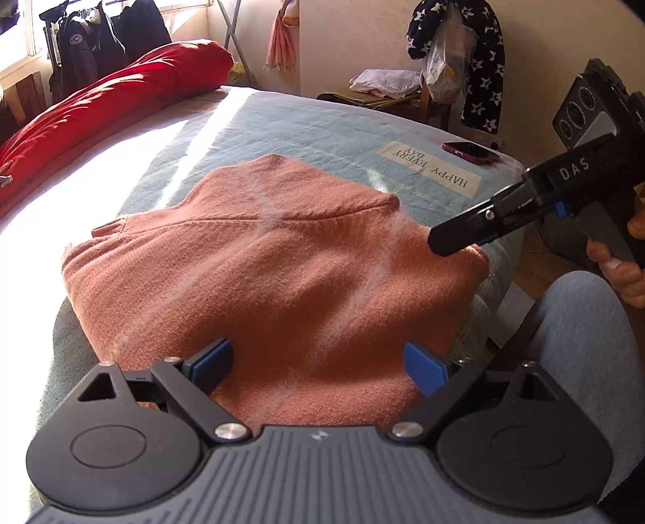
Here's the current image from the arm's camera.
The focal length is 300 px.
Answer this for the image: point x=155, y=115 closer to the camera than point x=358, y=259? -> No
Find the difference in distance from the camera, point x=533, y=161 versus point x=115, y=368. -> Roughly 40.1 inches
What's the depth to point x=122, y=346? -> Roughly 5.4 inches
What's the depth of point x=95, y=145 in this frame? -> Roughly 21.6 inches
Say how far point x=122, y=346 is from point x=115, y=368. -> Roughly 2.7 inches
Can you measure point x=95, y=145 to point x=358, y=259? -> Roughly 29.4 inches
